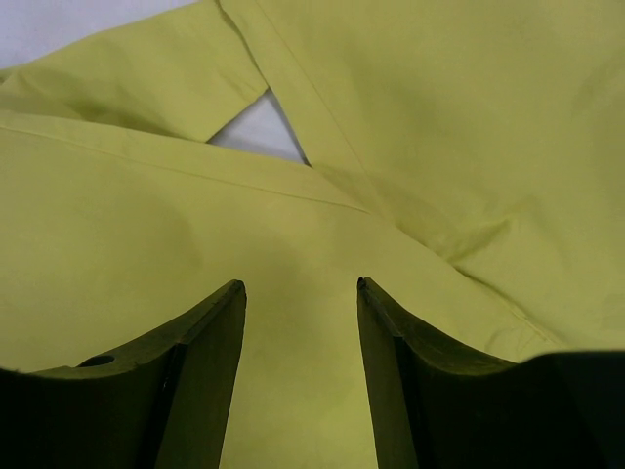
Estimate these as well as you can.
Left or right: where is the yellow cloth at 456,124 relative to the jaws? Right.
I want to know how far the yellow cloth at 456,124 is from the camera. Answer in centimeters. 23.4 cm.
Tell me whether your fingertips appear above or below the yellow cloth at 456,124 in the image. Below.
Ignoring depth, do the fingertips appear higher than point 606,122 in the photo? No.
